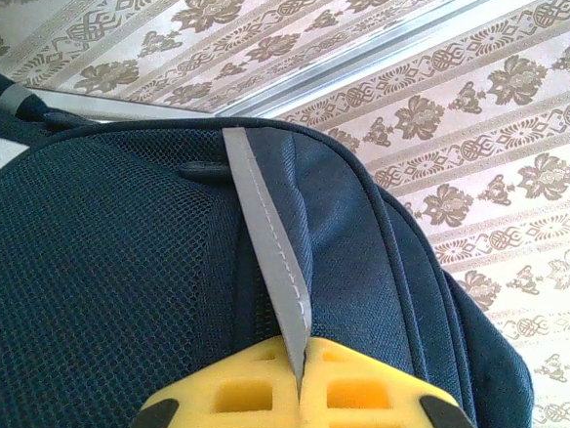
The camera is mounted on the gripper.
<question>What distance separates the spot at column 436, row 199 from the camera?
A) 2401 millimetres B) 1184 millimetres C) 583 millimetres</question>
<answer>C</answer>
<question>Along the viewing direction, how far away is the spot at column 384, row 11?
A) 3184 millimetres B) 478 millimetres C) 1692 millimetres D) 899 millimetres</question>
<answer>B</answer>
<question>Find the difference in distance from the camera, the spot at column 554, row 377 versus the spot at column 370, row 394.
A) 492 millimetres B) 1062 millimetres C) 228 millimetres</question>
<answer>A</answer>
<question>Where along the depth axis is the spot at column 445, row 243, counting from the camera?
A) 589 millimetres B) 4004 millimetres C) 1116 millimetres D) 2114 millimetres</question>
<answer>A</answer>
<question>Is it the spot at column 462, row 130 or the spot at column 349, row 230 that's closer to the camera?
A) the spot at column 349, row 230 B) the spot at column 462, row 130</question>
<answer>A</answer>
